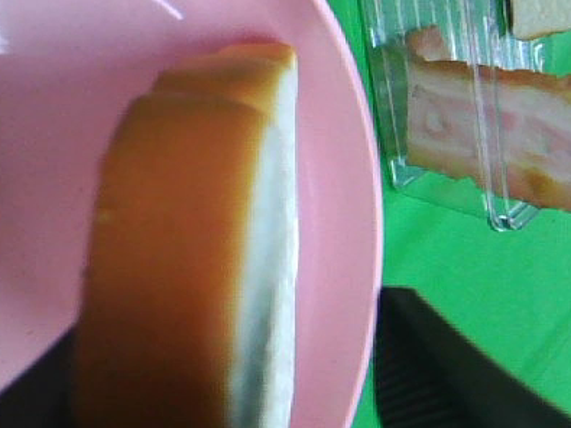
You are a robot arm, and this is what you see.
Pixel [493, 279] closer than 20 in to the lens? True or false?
true
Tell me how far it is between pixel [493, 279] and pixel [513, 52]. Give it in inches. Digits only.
4.3
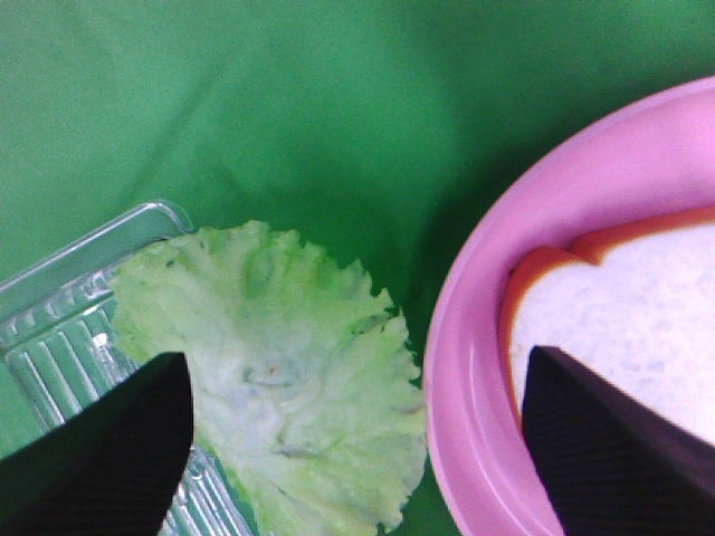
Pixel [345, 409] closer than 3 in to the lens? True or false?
false
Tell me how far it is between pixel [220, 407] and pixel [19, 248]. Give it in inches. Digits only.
5.1
